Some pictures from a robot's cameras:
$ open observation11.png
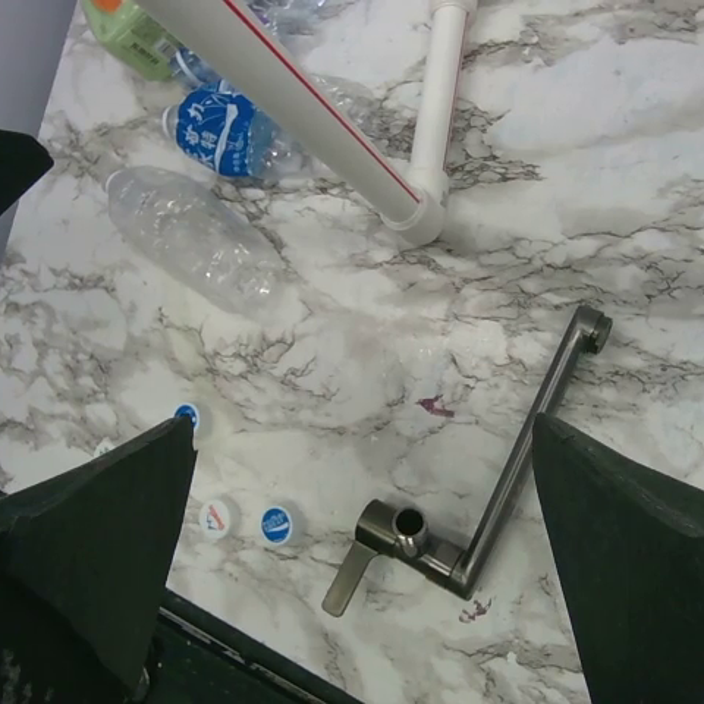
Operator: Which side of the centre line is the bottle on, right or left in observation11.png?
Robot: Left
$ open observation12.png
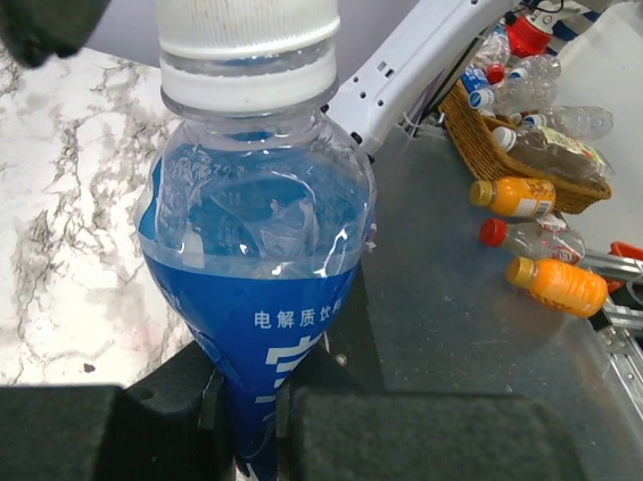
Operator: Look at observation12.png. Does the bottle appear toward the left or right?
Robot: Right
